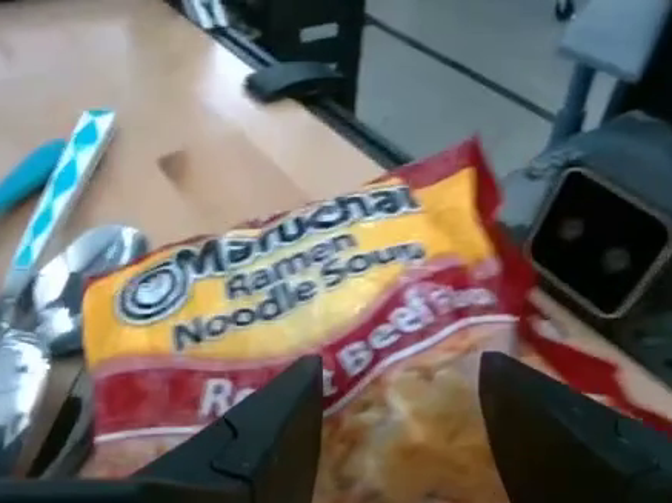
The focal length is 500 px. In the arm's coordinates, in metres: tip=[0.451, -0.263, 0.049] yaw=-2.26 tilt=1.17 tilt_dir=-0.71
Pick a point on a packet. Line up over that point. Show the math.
Packet: pixel (375, 279)
Going straight down, the gripper lands at: (396, 371)
Offset right in the image ≈ -0.005 m
Offset up in the image ≈ 0.026 m
Image right, in the arm's axes = (cos(yaw), sin(yaw)) = (cos(-2.26), sin(-2.26)) = (-0.636, -0.772)
Image up, in the arm's axes = (-sin(yaw), cos(yaw)) = (0.772, -0.636)
Move = offset right × image right + offset up × image up = -0.005 × (-0.636, -0.772) + 0.026 × (0.772, -0.636) = (0.023, -0.013) m
Target = tip + move = (0.451, -0.263) + (0.023, -0.013) = (0.474, -0.276) m
Length of the move = √(0.023² + (-0.013)²) = 0.026 m
Lined up to begin with (within 0.02 m)? 0.026 ≥ 0.02, so no
